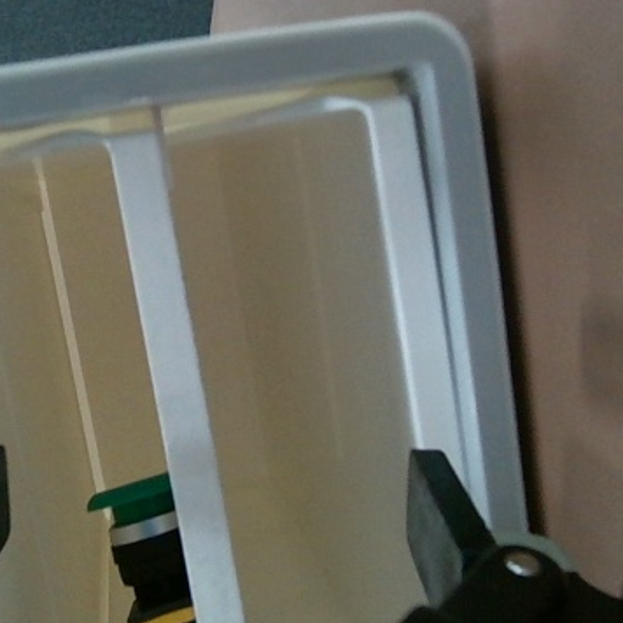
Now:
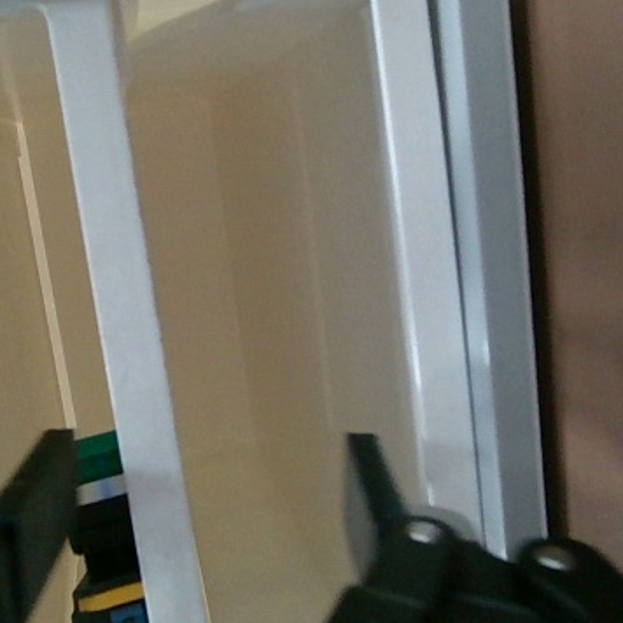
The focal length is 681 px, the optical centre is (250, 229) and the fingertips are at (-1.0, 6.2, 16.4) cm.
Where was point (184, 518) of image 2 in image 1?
[226, 548]
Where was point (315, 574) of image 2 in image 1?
[333, 593]
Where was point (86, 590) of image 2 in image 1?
[138, 617]
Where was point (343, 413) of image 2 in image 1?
[350, 438]
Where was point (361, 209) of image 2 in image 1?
[364, 274]
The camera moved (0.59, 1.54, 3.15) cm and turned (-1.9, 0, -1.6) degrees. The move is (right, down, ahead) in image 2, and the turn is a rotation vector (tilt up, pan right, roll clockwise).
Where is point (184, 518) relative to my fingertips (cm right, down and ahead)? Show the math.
Same point in image 1: (226, 548)
Lens distortion: small
Corrected for the turn = (226, 548) rotated by (1.9, 0, 1.6) degrees = (218, 520)
Parallax in x = 218 - 184 = 34 px
Pixels from centre = 218 - 250 = -32 px
Depth = (focal length * move right - pixels from centre * move ahead) / parallax = (681 * 0.59 - (-32) * 3.15) / 34 = (401.79 - (-100.8)) / 34 = 502.59 / 34 = 14.8 cm
Right of the camera = (x - centre x) * depth / focal length = (184 - 250) * 14.8 / 681 = -1.4 cm
Down from the camera = (y - centre y) * depth / focal length = (518 - 229) * 14.8 / 681 = 6.3 cm
From the fingertips = (right, down, depth) - fingertips = (-1.4, 6.3, 14.8) - (-1.0, 6.2, 16.4) = (-0.4, 0.1, -1.6) cm
Between the fingers? yes
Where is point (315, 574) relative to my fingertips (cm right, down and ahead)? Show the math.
Same point in image 1: (333, 593)
Lens distortion: small
Corrected for the turn = (333, 593) rotated by (1.9, 0, 1.6) degrees = (322, 567)
Parallax in x = 322 - 315 = 7 px, too small to triangulate
Depth by eye: about 34.0 cm
Right of the camera: about 3.3 cm
Down from the camera: about 17.4 cm
From the fingertips = (right, down, depth) - fingertips = (3.3, 17.4, 34.0) - (-1.0, 6.2, 16.4) = (4.3, 11.2, 17.6) cm
Between the fingers? no
